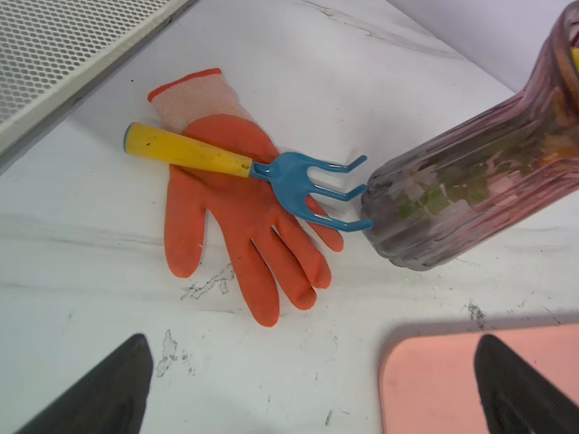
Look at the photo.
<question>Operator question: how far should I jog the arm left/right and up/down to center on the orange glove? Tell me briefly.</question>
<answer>Approximately 112 mm to the left and 5 mm up.</answer>
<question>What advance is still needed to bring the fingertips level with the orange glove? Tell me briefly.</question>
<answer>Approx. 230 mm.</answer>
